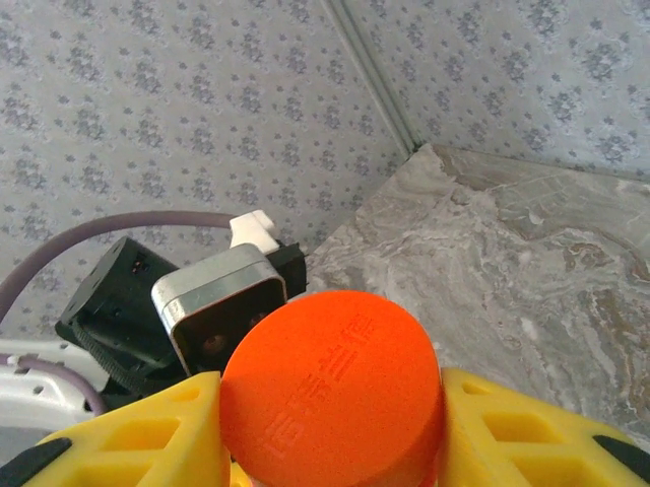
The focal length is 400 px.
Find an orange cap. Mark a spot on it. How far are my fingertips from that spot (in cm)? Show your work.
Where the fingertips would meet: at (330, 393), depth ≈ 9.3 cm
Orange cap: at (332, 393), depth ≈ 8.1 cm
Forward = object depth − fingertip depth = 8.1 − 9.3 = -1.2 cm
Right of the fingertips ≈ 0.0 cm
Down from the fingertips ≈ -0.5 cm
Total distance = √(forward² + right² + down²) = √((-1.2)² + 0.0² + (-0.5)²) = 1.3 cm
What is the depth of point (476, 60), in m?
0.603
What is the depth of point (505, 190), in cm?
63.9
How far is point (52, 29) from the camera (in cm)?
55.8
